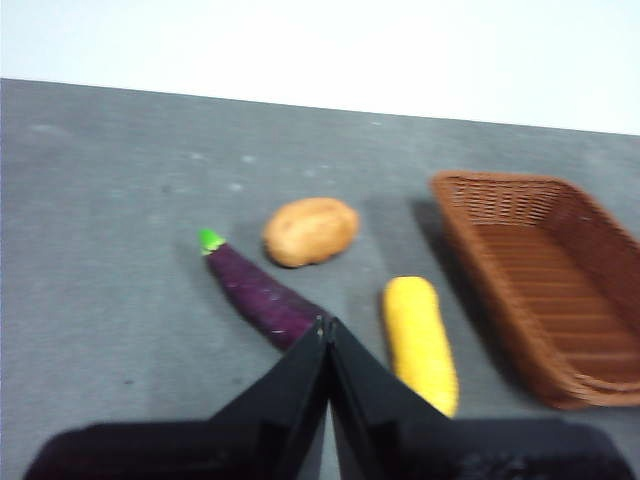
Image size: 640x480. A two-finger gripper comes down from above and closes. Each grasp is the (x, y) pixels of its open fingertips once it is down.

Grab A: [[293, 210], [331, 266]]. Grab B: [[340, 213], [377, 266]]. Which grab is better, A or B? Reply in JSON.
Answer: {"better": "A", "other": "slips"}

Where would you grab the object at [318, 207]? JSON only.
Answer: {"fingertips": [[266, 217], [327, 264]]}

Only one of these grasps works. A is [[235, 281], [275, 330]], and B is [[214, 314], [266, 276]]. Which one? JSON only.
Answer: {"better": "B", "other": "too_narrow"}

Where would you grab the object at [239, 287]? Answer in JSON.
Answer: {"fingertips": [[229, 345], [307, 295]]}

